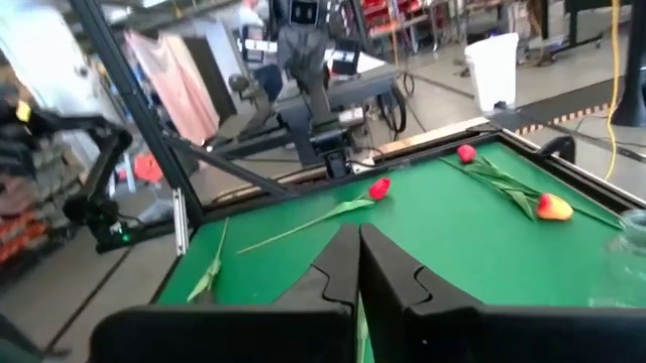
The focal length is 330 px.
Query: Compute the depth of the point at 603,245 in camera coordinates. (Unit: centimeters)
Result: 40.6 cm
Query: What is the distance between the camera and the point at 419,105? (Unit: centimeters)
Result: 412.4 cm
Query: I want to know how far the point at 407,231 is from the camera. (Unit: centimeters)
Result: 55.0 cm
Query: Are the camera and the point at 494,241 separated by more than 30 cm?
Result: Yes
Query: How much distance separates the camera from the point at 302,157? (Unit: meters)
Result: 1.188 m
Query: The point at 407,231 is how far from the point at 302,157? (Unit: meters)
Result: 0.699 m
